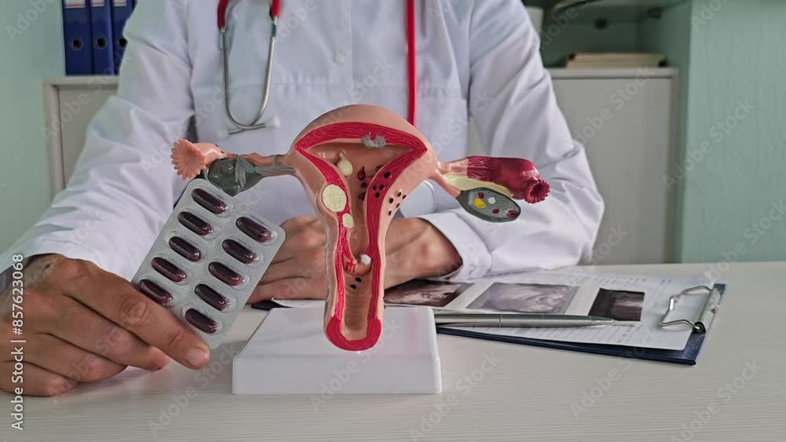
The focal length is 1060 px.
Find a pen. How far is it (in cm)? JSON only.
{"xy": [519, 319], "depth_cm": 67.9}
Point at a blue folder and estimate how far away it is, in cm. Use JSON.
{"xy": [578, 347], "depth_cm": 64.1}
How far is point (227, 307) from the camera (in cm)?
59.7
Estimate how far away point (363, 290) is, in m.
0.611
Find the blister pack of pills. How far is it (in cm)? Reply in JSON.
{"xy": [207, 259], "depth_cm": 59.9}
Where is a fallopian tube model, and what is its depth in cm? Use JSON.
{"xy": [367, 199], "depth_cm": 60.8}
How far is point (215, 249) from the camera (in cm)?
60.0
